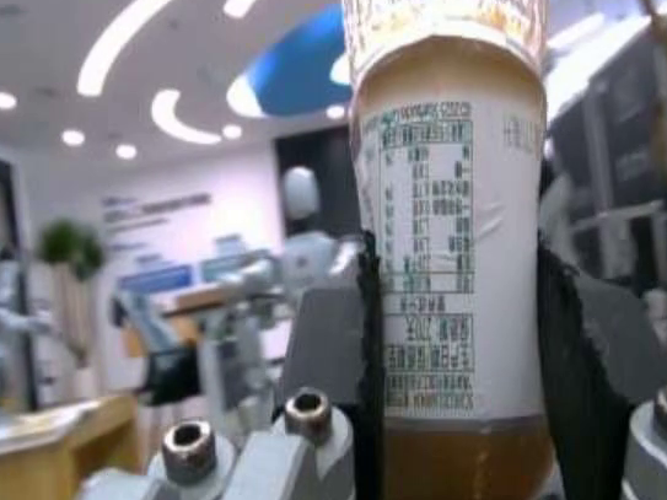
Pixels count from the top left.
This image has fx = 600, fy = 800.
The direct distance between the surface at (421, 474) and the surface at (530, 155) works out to 53 millimetres.
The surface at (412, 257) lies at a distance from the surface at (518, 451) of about 34 millimetres.
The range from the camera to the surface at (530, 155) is 119 millimetres.
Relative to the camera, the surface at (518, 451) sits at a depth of 108 millimetres.
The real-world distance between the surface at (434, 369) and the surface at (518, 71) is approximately 48 millimetres.
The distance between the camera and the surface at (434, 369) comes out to 110 millimetres.
